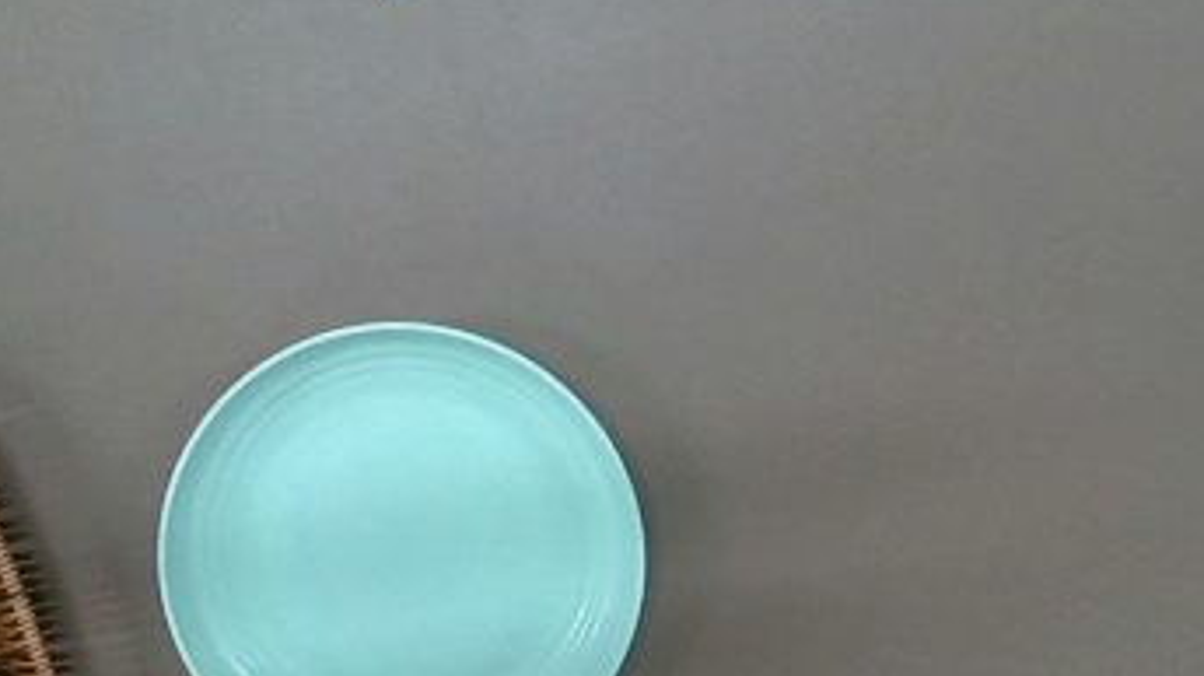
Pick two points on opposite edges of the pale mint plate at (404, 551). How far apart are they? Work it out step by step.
Real size: about 19.6 cm
Edge pixels: (162, 558), (642, 558)
Size in pixels = 642 - 162 = 480 px
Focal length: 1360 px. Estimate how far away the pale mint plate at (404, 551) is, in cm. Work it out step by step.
Distance = focal length * real size / size in pixels = 1360 * 19.6 / 480 = 55.5 cm
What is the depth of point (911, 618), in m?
0.584
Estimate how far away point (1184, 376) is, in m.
0.565
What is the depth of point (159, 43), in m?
0.537
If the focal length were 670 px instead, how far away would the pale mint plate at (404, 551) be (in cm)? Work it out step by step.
Distance = focal length * real size / size in pixels = 670 * 19.6 / 480 = 27.4 cm
